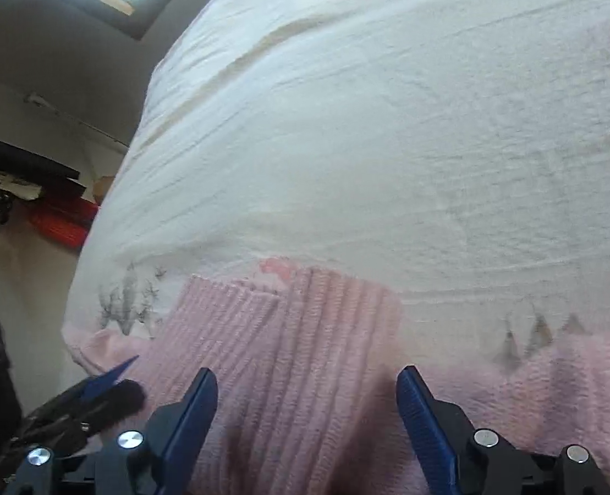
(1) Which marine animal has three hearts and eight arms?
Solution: The octopus has three hearts and eight arms.
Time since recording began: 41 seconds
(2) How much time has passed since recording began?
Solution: 41 seconds have passed since recording began.
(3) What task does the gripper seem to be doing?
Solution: It seems to be handling a soft knit garment or cloth, perhaps to fold or move it.
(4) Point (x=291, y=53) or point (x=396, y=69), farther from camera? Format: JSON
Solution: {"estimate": "point (x=291, y=53)"}
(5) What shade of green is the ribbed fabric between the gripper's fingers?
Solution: The ribbed fabric isn't green; it is pink.
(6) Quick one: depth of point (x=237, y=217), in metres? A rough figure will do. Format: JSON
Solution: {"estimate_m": 0.22}
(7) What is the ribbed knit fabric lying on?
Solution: A pale, whitish cloth
